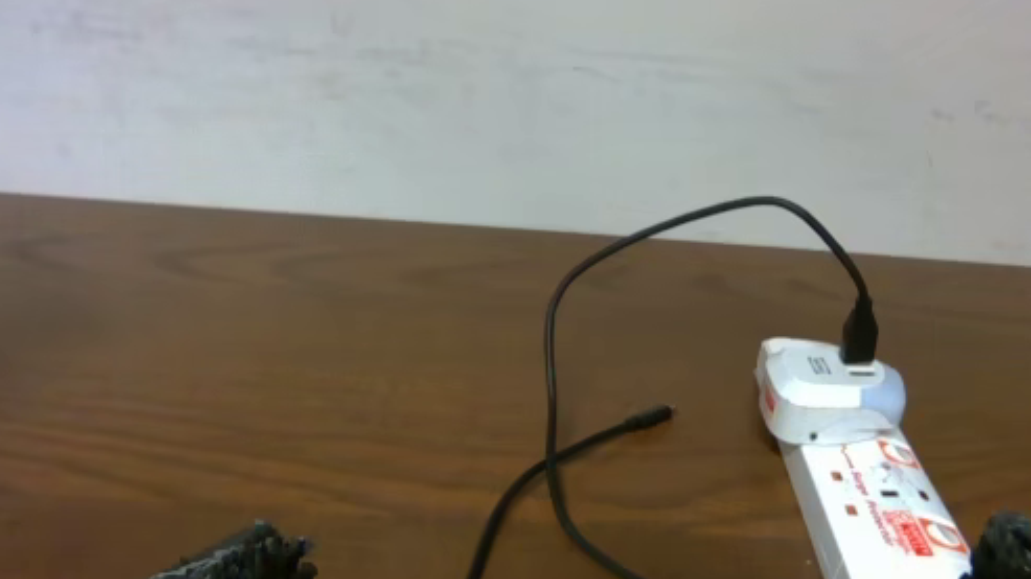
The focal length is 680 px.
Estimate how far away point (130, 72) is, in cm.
54.5
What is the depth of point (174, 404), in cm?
38.1
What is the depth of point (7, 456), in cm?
33.8
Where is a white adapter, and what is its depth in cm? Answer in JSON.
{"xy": [889, 548], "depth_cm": 28.8}
